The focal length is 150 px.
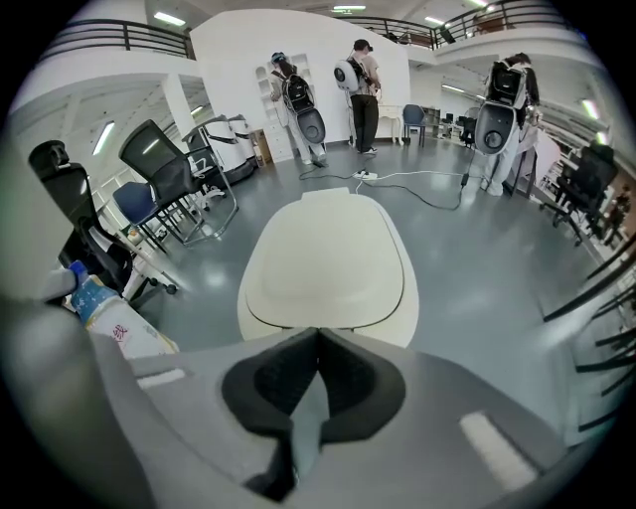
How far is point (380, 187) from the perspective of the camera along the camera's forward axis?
115.9 centimetres

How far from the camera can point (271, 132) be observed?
2.146 metres

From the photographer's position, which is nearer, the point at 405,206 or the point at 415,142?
the point at 405,206

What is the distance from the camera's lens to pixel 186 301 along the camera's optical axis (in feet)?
2.316

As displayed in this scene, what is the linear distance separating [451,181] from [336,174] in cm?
119.9

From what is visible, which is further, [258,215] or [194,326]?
[258,215]

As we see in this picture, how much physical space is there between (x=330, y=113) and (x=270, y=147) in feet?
4.406

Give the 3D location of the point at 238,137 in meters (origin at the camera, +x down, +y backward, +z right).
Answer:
(-2.042, -2.060, -1.422)

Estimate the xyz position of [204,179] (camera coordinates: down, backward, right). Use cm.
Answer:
(-55.7, -89.4, -85.7)

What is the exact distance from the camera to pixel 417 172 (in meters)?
1.308

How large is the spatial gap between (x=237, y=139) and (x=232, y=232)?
2047mm

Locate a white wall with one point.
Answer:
[238, 71]

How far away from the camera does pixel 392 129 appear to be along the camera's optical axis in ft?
8.116

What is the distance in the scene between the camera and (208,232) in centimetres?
120.8

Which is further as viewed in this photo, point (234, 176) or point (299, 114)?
point (234, 176)

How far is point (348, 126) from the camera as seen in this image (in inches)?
97.74

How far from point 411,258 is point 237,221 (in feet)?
4.351

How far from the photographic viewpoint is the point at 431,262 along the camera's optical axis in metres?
0.603
